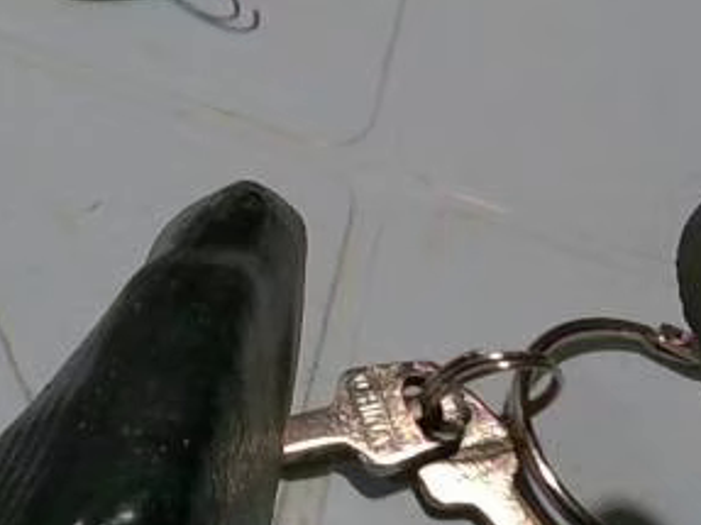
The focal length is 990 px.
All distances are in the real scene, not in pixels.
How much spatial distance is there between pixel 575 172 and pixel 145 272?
113 millimetres

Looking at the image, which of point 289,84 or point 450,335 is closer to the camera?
point 450,335

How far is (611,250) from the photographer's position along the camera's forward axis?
16.4 cm

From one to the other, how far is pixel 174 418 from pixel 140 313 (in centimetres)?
1.2

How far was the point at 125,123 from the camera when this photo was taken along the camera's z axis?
0.167 metres

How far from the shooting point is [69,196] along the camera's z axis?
15.3 centimetres

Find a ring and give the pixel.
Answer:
[538,450]

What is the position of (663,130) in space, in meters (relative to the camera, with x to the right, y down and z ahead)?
(0.062, -0.026, 0.191)

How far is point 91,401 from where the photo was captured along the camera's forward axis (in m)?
0.067

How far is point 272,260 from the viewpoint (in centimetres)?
9.1

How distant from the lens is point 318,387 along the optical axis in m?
0.135

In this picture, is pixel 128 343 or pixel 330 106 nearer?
pixel 128 343

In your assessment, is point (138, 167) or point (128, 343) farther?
point (138, 167)

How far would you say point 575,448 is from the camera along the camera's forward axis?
0.135 metres

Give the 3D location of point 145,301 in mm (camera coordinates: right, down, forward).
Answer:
(-15, 3, 76)

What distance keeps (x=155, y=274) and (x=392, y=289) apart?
0.073 meters

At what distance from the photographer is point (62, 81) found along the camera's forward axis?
17.2 centimetres

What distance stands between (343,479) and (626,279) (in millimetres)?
62
